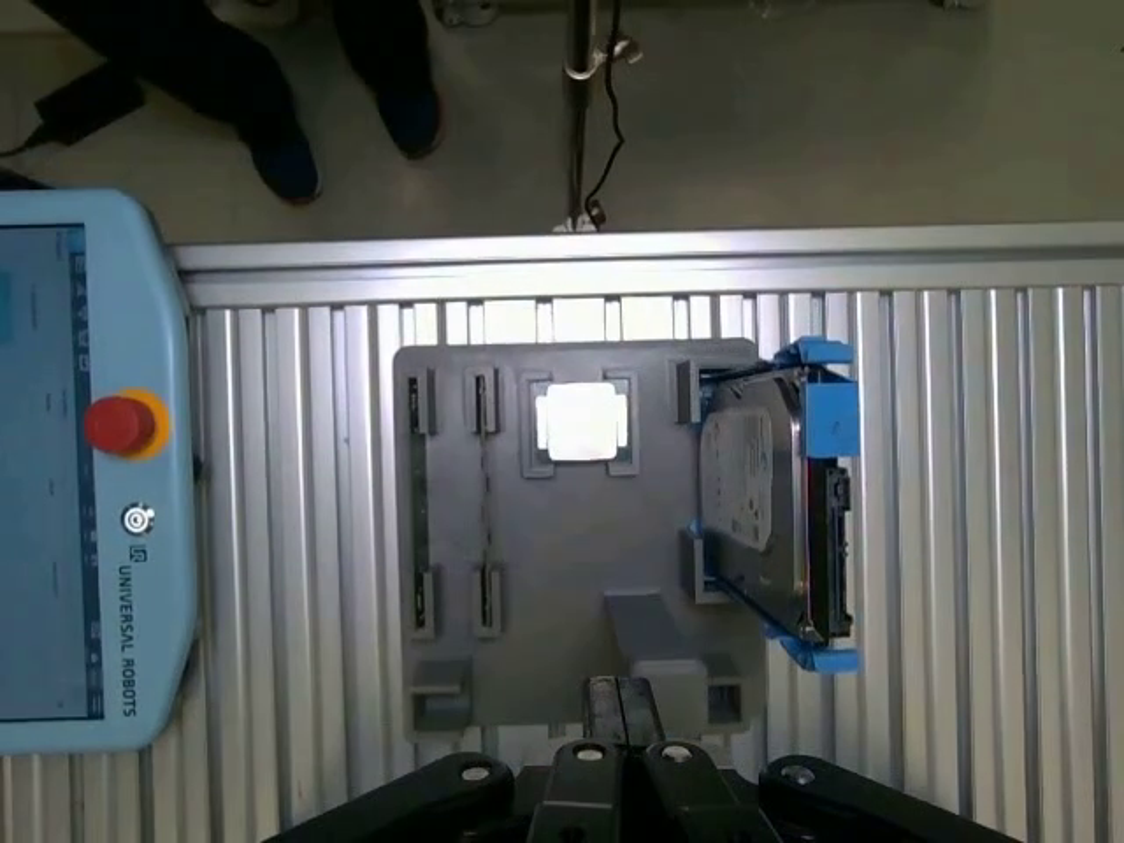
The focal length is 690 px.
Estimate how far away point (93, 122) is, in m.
1.223
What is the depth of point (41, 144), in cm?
123.8
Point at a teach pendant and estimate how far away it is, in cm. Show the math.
Position in the image: (78, 475)
Endpoints: (99, 190), (99, 750)
Apparent span = 750 - 190 = 560 px
Real span ≈ 29.3 cm
Distance from the camera = focal length · real span / apparent span = 690 · 29.3 / 560 = 36.1 cm
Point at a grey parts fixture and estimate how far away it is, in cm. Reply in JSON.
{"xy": [578, 580], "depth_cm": 39.3}
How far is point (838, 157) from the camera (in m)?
1.228
